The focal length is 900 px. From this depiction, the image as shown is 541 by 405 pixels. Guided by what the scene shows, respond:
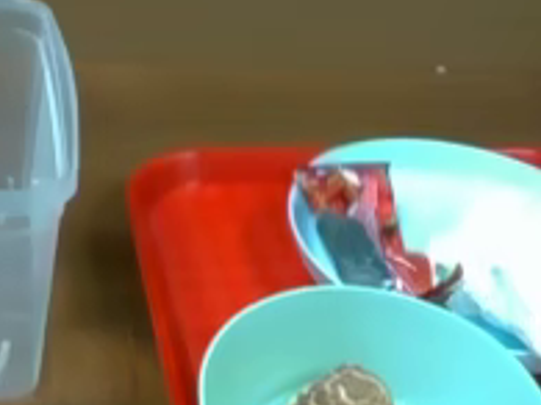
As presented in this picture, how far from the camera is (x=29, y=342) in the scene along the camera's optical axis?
12.99 inches

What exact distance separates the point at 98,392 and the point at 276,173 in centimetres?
18.7

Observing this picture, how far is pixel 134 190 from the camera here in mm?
454

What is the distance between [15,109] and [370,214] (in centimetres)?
18.2

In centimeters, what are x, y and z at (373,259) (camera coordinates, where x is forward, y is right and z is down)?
(39.8, 4.5, 2.5)

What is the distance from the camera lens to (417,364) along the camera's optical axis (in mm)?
349

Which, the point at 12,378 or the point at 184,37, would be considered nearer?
the point at 12,378

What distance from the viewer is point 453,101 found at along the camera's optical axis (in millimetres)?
644

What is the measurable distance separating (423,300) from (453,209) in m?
0.161

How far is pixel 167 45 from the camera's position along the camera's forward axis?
627 millimetres

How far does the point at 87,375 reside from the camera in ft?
1.188

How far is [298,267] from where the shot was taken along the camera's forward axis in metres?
0.440

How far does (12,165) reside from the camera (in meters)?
0.464

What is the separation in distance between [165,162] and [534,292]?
0.208m

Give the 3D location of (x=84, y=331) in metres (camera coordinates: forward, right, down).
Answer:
(0.384, -0.078, 0.053)

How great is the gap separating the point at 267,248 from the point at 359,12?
0.872 feet

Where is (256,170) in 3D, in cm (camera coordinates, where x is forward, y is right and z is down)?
(50.0, -0.7, -1.8)

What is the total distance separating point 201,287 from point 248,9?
0.273 metres

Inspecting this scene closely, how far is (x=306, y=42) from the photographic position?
0.654 metres
